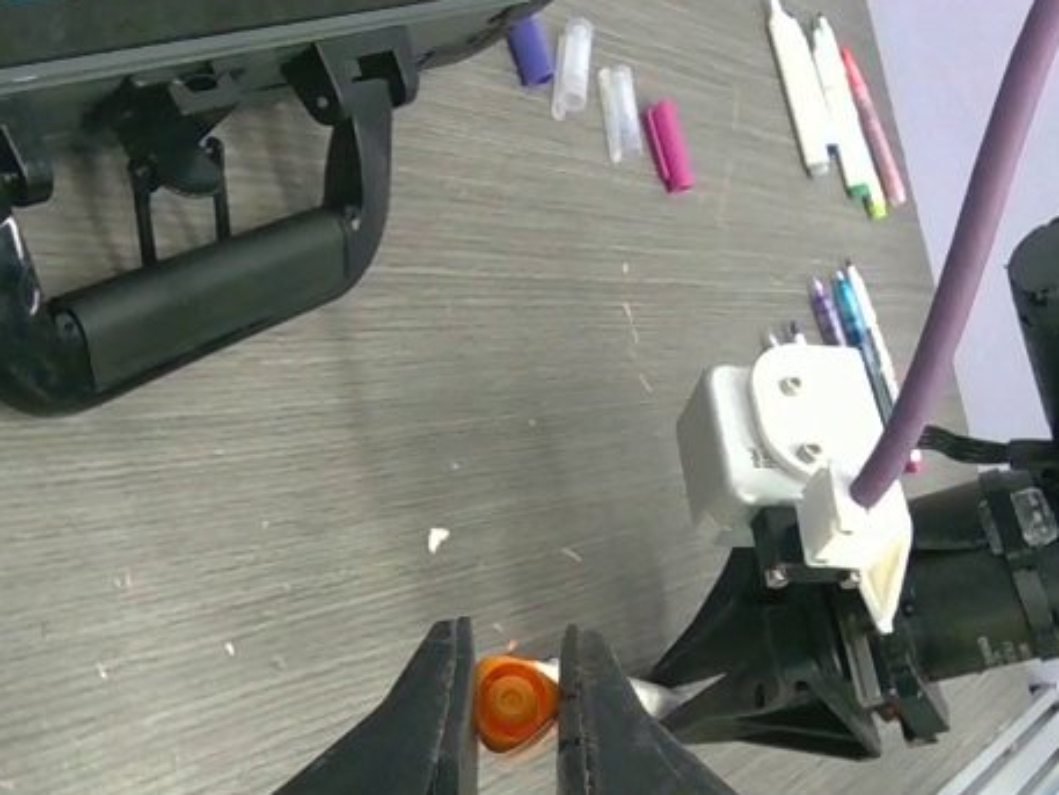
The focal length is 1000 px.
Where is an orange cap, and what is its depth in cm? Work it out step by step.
Pixel: (506, 701)
Endpoints: (516, 657), (516, 752)
Size in pixels = 752 - 657 = 95 px
Physical size ≈ 1.3 cm
Depth = focal length · physical size / size in pixels = 1000 · 1.3 / 95 = 13.7 cm
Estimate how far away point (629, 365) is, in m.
0.419
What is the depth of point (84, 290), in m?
0.231
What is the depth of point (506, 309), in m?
0.369
